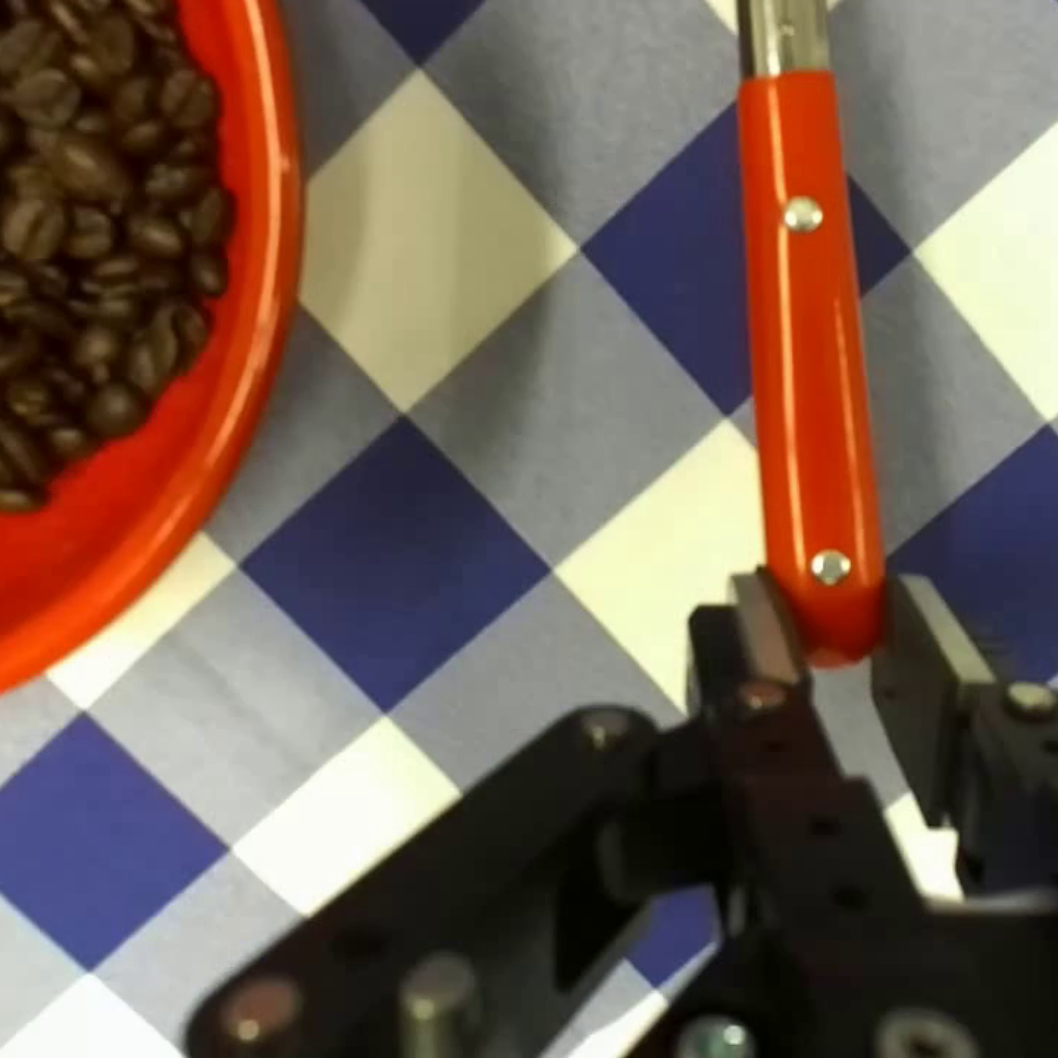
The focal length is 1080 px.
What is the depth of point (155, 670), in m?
0.209
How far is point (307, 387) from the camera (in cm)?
19.7
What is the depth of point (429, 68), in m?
0.184
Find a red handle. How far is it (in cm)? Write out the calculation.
Position in the image: (800, 252)
Edges: (780, 74), (835, 664)
Size in the image = sqrt((835 - 780)^2 + (664 - 74)^2) = 593 px
True size ≈ 9.0 cm
Distance = focal length * true size / size in the image = 1080 * 9.0 / 593 = 16.4 cm
